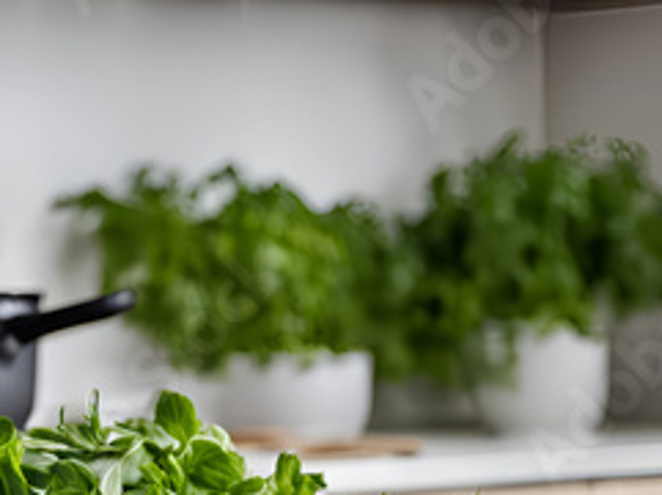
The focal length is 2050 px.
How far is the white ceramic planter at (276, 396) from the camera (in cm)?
294.7
